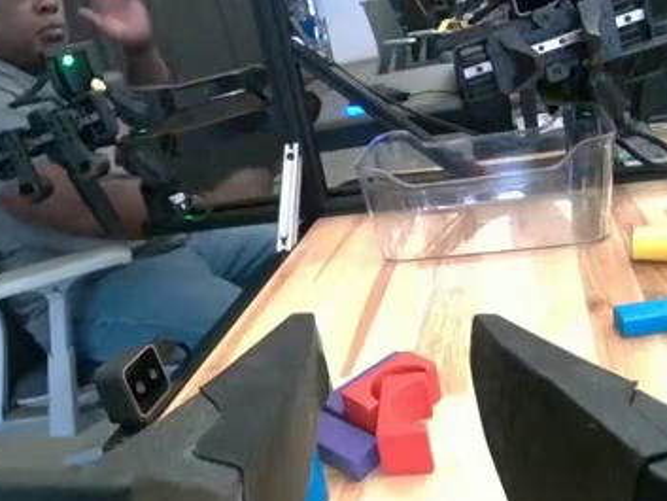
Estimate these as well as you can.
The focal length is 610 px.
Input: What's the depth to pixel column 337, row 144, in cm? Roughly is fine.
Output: Approximately 88 centimetres.
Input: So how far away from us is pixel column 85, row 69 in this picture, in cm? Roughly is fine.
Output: Approximately 83 centimetres.
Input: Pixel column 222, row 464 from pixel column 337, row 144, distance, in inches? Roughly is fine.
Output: Approximately 33 inches.
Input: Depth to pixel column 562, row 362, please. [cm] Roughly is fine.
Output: Approximately 9 centimetres.
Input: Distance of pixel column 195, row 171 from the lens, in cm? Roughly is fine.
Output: Approximately 96 centimetres.
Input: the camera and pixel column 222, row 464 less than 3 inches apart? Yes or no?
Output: Yes.
